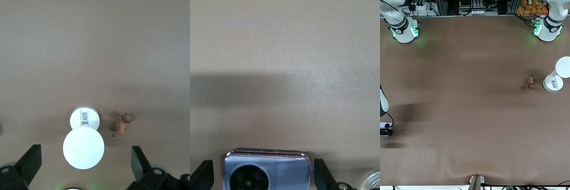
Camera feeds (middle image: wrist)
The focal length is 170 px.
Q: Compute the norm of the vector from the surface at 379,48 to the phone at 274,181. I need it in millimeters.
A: About 150 mm.
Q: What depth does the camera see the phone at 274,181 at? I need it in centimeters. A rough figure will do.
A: About 15 cm.
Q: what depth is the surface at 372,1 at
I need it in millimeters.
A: About 156 mm.
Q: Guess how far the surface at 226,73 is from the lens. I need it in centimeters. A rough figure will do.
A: About 15 cm.
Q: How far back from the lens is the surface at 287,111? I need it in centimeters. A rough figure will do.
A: About 15 cm.
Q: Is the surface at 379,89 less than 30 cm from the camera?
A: Yep.
